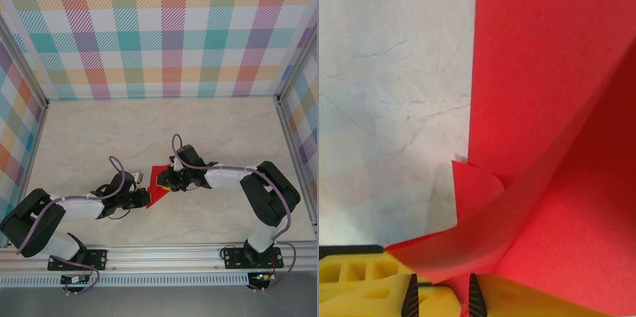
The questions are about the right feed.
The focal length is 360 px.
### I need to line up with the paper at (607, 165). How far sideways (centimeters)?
Right by 4.4 centimeters.

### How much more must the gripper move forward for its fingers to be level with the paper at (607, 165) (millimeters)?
18 millimeters.

